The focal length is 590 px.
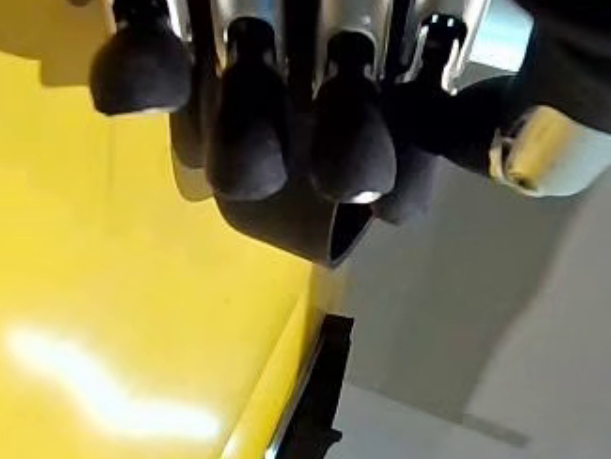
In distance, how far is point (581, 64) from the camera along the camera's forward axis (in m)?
0.071

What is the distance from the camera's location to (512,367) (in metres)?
0.979

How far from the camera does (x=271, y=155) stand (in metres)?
0.106

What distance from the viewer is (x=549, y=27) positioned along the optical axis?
65mm

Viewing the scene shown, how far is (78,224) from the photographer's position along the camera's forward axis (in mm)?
127

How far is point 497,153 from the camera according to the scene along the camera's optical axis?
0.335 feet

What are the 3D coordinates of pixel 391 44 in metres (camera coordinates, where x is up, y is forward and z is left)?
(0.034, 0.106, -0.016)

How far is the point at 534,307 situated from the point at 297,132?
0.843 m

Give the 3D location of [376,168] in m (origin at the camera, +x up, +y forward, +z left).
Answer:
(0.011, 0.099, -0.012)

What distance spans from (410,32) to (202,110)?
47 millimetres

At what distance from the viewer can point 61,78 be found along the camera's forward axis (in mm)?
104

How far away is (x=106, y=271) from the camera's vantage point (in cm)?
14.8

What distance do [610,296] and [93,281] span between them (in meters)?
0.835

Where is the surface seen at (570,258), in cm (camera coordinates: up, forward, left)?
(-3.8, 80.1, -36.2)

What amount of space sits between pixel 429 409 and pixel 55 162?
1.103 meters

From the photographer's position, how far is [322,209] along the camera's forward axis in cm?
15.1

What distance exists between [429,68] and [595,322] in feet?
2.871

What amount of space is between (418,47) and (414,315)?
891 millimetres
